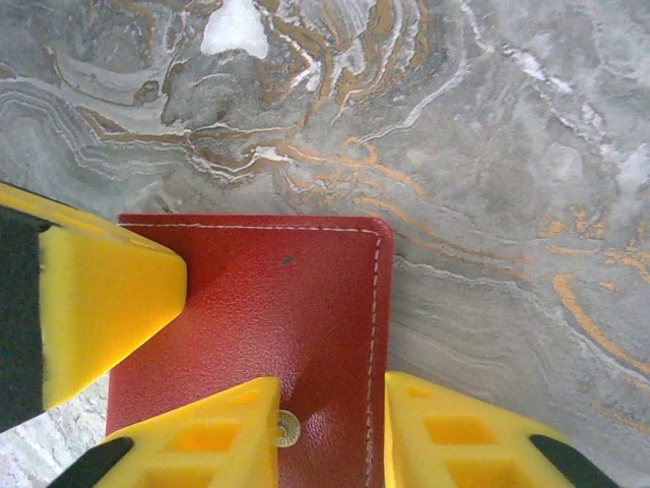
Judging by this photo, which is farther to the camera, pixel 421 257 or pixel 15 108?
pixel 15 108

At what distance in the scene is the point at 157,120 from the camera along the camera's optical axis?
0.12 m

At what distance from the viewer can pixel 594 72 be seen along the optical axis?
0.09m

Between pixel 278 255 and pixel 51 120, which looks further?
pixel 51 120

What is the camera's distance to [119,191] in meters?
0.12

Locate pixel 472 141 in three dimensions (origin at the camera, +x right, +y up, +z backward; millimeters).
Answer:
(34, 24, -93)

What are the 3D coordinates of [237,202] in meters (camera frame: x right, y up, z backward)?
(-0.025, 0.012, -0.112)

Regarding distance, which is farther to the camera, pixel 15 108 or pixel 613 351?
pixel 15 108

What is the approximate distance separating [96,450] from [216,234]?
56mm

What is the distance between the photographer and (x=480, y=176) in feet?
0.30

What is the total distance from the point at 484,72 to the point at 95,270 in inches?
3.75

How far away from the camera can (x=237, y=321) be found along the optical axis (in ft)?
0.34

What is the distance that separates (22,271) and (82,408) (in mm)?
87

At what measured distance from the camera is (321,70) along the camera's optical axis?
10.3 centimetres

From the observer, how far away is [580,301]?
8.7cm

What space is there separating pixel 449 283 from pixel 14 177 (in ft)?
0.49

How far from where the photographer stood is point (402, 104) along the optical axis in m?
0.10

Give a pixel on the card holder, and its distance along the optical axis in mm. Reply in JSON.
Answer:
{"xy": [295, 305], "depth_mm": 98}
